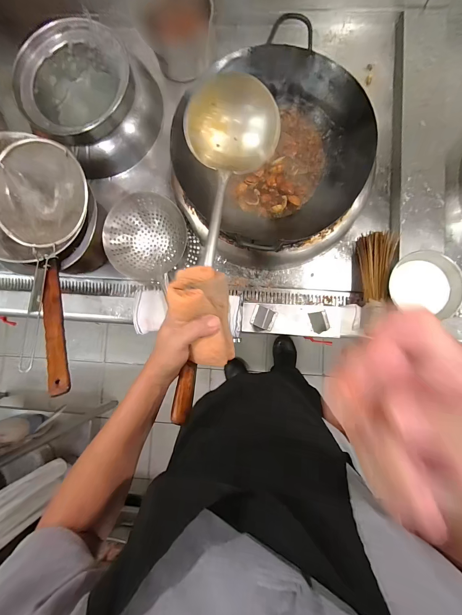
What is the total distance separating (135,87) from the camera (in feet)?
2.52

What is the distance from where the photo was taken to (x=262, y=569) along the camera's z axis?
196mm

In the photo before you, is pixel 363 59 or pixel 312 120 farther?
pixel 363 59

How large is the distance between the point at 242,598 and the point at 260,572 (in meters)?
0.02

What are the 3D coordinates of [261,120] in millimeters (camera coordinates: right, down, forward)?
(47, -288, 423)

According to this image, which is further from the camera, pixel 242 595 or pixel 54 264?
pixel 54 264

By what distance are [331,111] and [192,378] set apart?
69.2cm

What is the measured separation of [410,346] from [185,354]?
26.2cm

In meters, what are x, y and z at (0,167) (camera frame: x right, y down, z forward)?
(-0.542, -0.331, 0.648)

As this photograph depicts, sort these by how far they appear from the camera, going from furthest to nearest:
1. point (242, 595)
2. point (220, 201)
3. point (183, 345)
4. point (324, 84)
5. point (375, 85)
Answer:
point (375, 85) → point (324, 84) → point (220, 201) → point (183, 345) → point (242, 595)

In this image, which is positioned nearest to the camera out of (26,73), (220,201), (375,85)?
(220,201)

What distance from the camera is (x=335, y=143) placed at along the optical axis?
666 millimetres

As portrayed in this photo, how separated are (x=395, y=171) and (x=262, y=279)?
47.2 cm

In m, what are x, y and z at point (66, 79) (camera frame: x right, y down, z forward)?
(-0.425, -0.592, 0.714)

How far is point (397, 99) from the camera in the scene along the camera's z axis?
0.77m

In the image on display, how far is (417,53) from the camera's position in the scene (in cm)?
75.7

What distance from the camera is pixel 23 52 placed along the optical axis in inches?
27.78

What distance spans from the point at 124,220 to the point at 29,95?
398 millimetres

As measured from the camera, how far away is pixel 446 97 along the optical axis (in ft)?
2.46

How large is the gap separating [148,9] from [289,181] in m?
0.57

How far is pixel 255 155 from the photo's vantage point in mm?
448

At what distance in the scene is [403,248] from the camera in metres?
0.72
